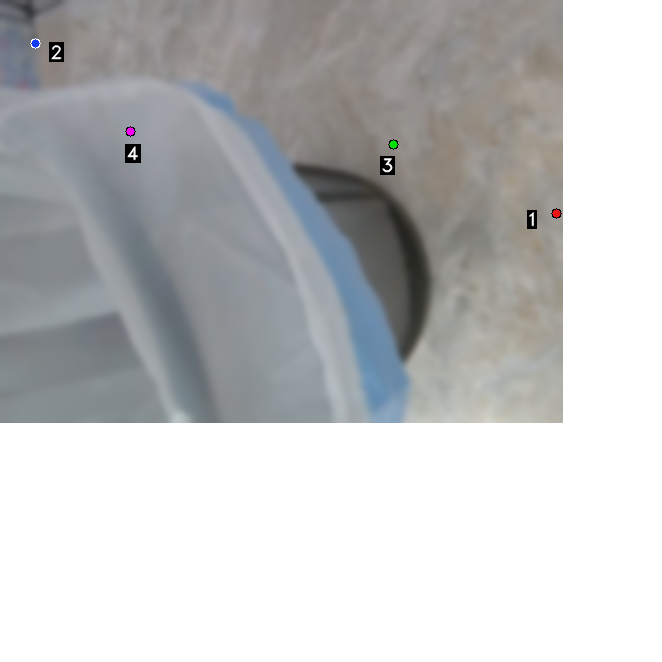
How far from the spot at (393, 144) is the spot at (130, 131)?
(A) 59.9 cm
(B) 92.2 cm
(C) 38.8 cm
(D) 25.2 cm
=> (D) 25.2 cm
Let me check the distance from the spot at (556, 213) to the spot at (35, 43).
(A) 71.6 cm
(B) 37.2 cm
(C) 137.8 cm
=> (A) 71.6 cm
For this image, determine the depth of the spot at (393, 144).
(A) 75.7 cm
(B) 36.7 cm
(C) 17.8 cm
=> (B) 36.7 cm
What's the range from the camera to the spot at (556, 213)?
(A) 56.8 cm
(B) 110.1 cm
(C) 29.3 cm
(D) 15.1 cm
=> (C) 29.3 cm
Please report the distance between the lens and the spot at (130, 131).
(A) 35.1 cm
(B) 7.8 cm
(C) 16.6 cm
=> (C) 16.6 cm
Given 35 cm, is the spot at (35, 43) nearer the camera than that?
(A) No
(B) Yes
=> (A) No
